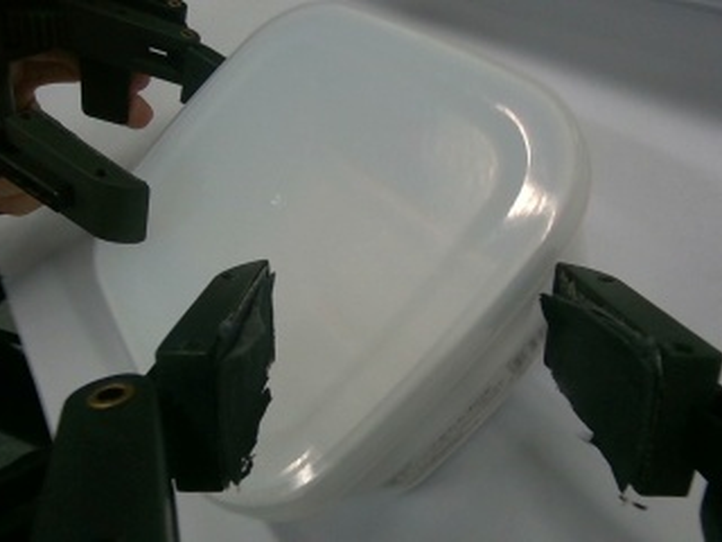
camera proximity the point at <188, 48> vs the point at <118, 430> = the point at <118, 430>
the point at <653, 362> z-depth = 6.9 centimeters
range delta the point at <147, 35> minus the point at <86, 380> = -3.9 centimeters
